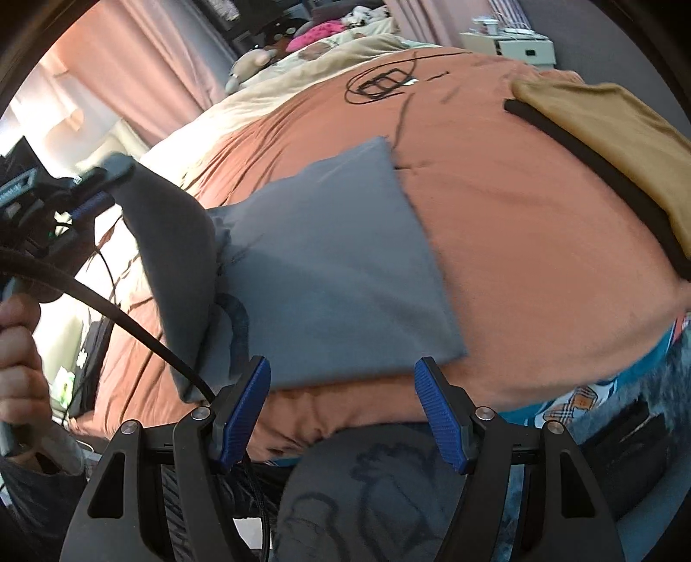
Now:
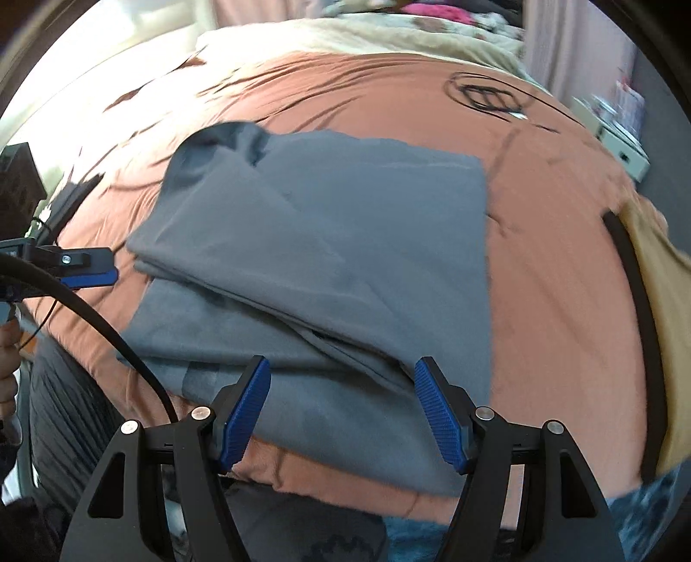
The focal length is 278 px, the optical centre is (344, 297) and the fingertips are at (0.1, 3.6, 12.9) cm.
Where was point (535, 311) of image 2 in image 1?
[463, 205]
